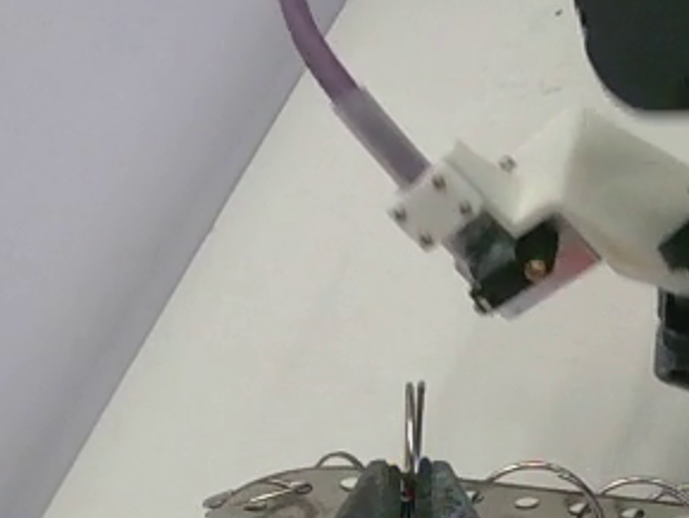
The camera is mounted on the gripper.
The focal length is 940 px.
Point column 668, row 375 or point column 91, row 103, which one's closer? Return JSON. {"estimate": "point column 668, row 375"}
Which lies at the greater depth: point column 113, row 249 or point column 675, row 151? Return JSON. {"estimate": "point column 113, row 249"}
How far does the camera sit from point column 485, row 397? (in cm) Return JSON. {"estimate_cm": 47.3}
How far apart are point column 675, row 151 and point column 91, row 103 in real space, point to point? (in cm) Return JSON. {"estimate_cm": 43.6}
